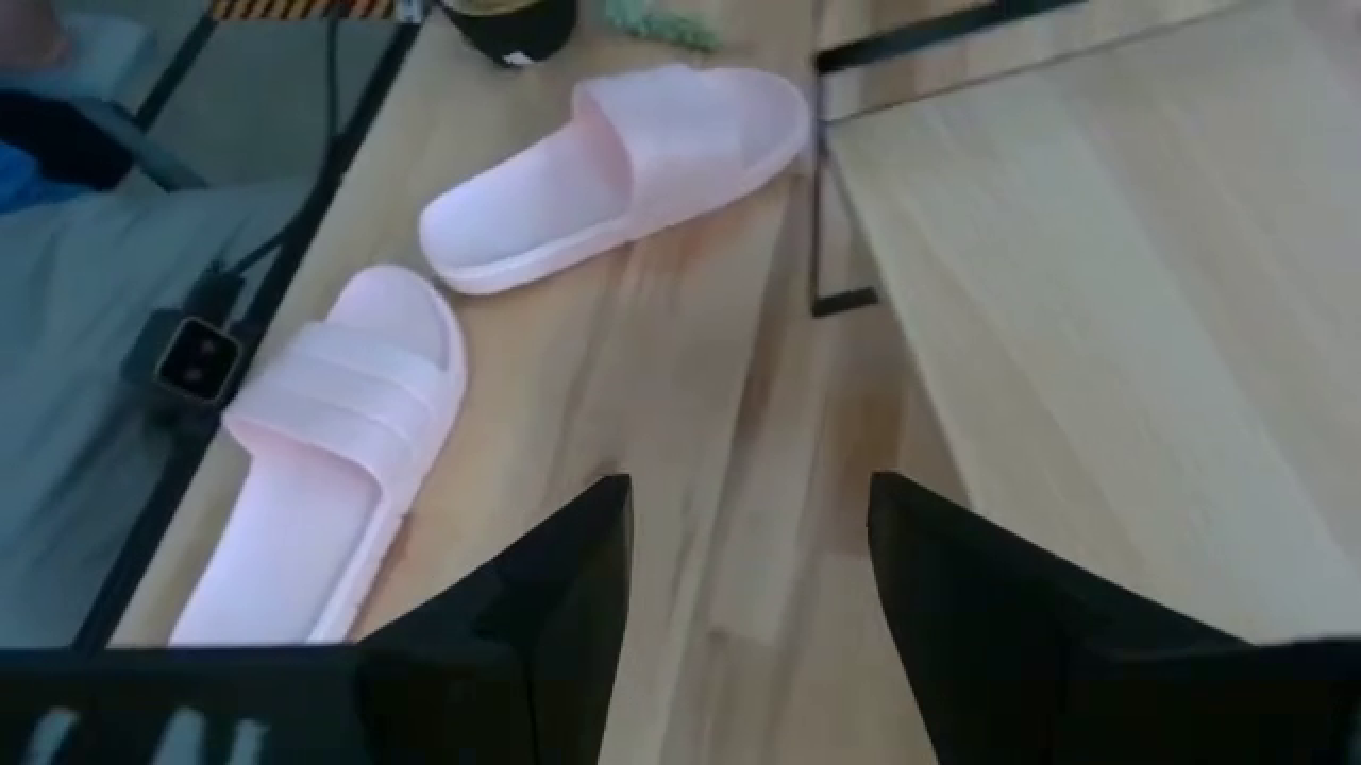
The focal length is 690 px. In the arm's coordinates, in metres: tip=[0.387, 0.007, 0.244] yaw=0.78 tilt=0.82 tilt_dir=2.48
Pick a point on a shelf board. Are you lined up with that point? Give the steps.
Shelf board: at (1106, 256)
Spot straight below the gripper: (785, 650)
Gap right in the image ≈ 0.116 m
Gap up in the image ≈ 0.110 m
Image right, in the arm's axes = (cos(yaw), sin(yaw)) = (cos(0.78), sin(0.78)) = (0.711, 0.703)
Image up, in the arm's axes = (-sin(yaw), cos(yaw)) = (-0.703, 0.711)
Move = gap right * image right + gap up * image up = 0.116 * (0.711, 0.703) + 0.110 * (-0.703, 0.711) = (0.005, 0.160) m
Goal = tip + move = (0.387, 0.007) + (0.005, 0.160) = (0.392, 0.167) m
Length of the move = sqrt(0.005^2 + 0.160^2) = 0.160 m
Lined up (within 0.02 m)? 0.160 >= 0.02, so no
